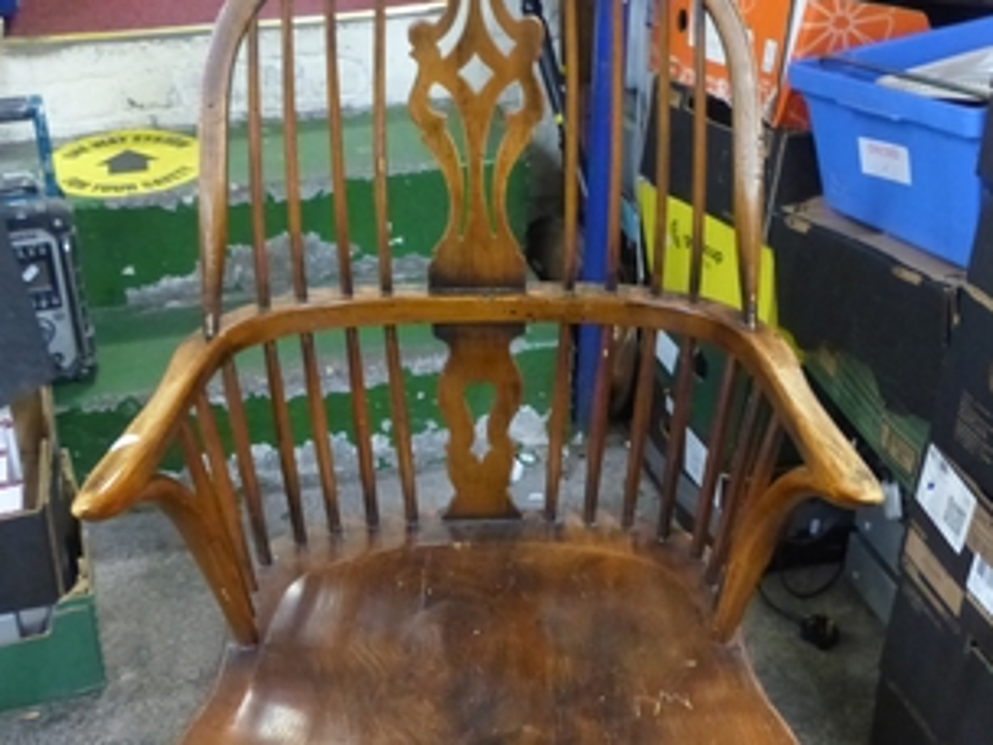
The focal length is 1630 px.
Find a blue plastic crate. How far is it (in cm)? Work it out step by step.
Pixel: (899, 138)
Edge pixels: (873, 44), (935, 256)
Size in pixels = sqrt((935 - 873)**2 + (256 - 44)**2) = 221 px
Physical size ~ 22.5 cm
Distance from the camera = focal length * physical size / size in pixels = 1630 * 22.5 / 221 = 166.0 cm
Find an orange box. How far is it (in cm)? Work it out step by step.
Pixel: (782, 34)
Edge pixels: (671, 47), (929, 17)
Size in pixels = sqrt((929 - 671)**2 + (47 - 17)**2) = 260 px
Physical size ~ 28.7 cm
Distance from the camera = focal length * physical size / size in pixels = 1630 * 28.7 / 260 = 179.9 cm
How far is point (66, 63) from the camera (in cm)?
233.7
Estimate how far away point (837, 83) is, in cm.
166.4
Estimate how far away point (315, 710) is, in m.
1.332
